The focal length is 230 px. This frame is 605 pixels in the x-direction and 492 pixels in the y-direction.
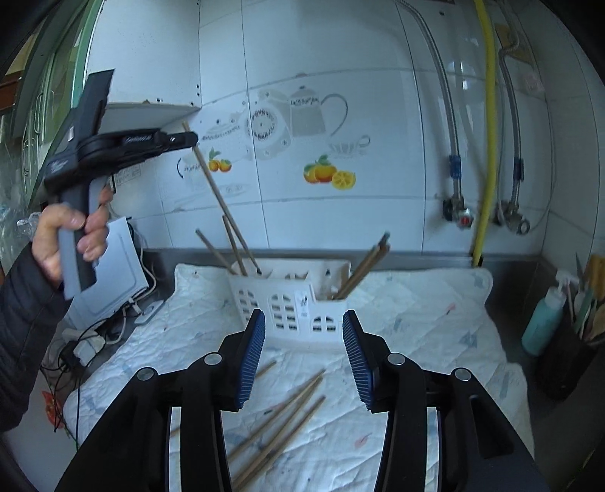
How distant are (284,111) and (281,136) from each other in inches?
2.08

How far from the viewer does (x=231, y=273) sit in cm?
35.9

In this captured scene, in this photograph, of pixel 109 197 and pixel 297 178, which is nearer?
pixel 109 197

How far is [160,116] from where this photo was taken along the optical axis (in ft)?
1.22

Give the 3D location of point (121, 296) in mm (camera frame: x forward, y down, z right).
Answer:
(524, 115, -528)

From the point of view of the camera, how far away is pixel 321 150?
401mm

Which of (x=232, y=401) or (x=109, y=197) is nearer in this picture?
(x=232, y=401)

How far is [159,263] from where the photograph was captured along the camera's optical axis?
660 millimetres

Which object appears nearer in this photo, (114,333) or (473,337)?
(473,337)

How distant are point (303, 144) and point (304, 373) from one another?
402 millimetres

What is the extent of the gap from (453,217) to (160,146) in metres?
0.43

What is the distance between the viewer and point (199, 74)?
1.248 ft

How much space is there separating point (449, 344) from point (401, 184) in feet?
0.99

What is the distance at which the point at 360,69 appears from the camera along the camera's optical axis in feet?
1.01

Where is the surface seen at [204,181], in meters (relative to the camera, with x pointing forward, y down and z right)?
(0.498, -0.181, -0.231)

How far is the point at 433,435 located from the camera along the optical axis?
0.19m

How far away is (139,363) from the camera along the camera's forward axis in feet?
1.13

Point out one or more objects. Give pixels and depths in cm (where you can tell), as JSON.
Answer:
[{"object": "white quilted cloth", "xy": [416, 322], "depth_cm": 39.6}, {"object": "white tiled wall", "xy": [340, 57]}, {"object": "white slotted plastic basket", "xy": [287, 307], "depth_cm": 34.4}]
